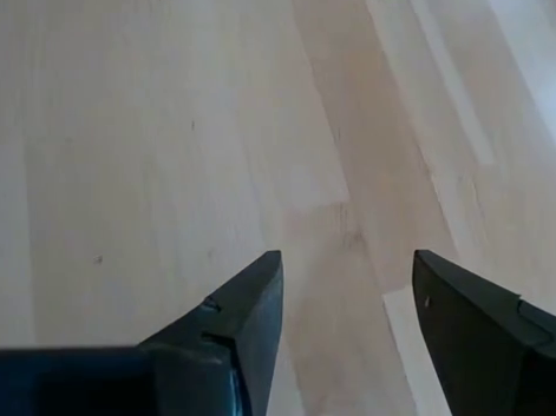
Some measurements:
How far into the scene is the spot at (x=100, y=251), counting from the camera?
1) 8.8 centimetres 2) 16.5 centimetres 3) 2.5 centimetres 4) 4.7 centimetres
2
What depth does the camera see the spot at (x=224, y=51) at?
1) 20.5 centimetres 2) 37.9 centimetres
1
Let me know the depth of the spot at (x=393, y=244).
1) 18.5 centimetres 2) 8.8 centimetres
1
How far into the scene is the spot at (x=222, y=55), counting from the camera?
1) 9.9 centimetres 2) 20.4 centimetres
2
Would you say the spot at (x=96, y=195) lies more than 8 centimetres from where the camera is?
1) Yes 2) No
1
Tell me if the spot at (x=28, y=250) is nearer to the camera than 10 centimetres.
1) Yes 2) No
2
